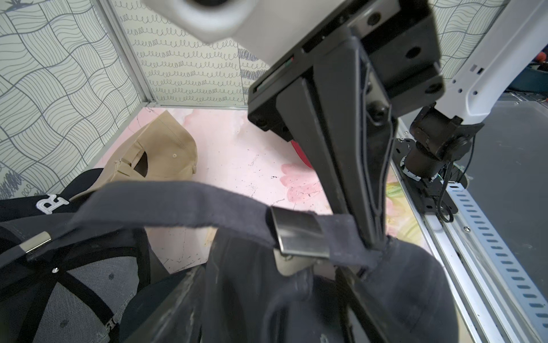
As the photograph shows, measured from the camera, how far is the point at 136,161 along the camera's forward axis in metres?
0.38

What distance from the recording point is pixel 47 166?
0.40m

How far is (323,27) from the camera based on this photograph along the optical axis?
0.326 feet

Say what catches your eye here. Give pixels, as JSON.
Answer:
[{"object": "strap", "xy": [177, 204]}, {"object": "metal buckle", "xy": [299, 234]}]

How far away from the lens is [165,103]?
68.9 cm

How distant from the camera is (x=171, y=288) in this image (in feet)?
0.77

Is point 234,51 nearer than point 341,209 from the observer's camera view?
No

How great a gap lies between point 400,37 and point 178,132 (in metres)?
0.43

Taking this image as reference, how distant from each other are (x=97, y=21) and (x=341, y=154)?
73.2 cm

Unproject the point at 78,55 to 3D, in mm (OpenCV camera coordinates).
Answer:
(-456, -247, 457)

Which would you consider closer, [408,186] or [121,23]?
[408,186]

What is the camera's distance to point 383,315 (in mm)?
64

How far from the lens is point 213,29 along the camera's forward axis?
0.222ft

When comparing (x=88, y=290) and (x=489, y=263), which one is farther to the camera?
(x=489, y=263)

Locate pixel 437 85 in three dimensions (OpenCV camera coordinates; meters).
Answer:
(0.093, -0.042, 0.107)

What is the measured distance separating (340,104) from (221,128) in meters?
0.50

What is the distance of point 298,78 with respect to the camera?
0.10 m

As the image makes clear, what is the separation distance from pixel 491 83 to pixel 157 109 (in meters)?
0.75
